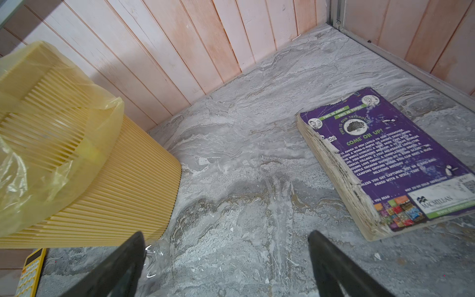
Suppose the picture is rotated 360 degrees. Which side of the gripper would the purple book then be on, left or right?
right
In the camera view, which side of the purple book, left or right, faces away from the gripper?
right
